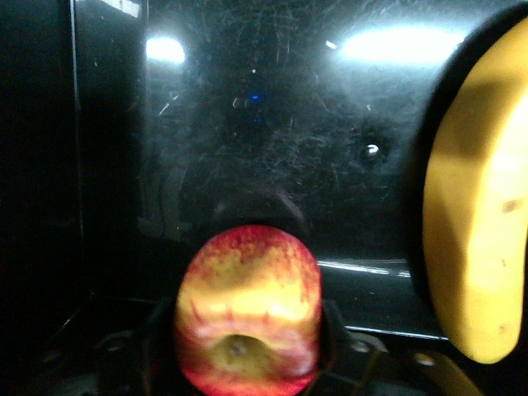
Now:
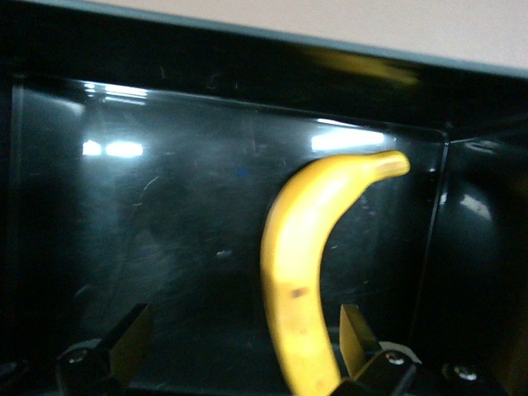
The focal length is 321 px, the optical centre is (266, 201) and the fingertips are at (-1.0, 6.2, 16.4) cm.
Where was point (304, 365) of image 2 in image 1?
[489, 303]
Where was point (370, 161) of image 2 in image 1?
out of view
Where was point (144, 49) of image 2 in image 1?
out of view
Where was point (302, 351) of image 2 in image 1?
[493, 287]
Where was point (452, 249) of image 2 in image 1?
out of view
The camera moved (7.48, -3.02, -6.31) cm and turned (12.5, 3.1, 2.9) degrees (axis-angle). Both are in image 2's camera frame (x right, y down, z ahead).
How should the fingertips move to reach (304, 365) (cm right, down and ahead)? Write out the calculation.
In image 1: (489, 303)
Lens distortion: small
Without the rotation = (489, 303) rotated by (-12.5, -3.1, -2.9) degrees = (490, 369)
Disparity in x = 490 - 304 = 186 px
Pixels from centre = 490 - 266 = 224 px
Depth = (focal length * move right - pixels from centre * move ahead) / disparity = (321 * 7.48 - 224 * (-6.31)) / 186 = (2401.08 - (-1413.44)) / 186 = 3814.52 / 186 = 20.5 cm
Right of the camera = (x - centre x) * depth / focal length = (304 - 266) * 20.5 / 321 = 2.4 cm
Down from the camera = (y - centre y) * depth / focal length = (365 - 201) * 20.5 / 321 = 10.5 cm
From the fingertips = (right, down, depth) - fingertips = (2.4, 10.5, 20.5) - (-1.0, 6.2, 16.4) = (3.4, 4.3, 4.1) cm
Between the fingers? no
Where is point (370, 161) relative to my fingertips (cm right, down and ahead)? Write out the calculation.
In image 1: out of view, so can't triangulate
Estimated depth: about 20.1 cm
Right of the camera = (x - centre x) * depth / focal length = (370 - 266) * 20.1 / 321 = 6.5 cm
Down from the camera = (y - centre y) * depth / focal length = (161 - 201) * 20.1 / 321 = -2.5 cm
From the fingertips = (right, down, depth) - fingertips = (6.5, -2.5, 20.1) - (-1.0, 6.2, 16.4) = (7.5, -8.7, 3.7) cm
Between the fingers? no
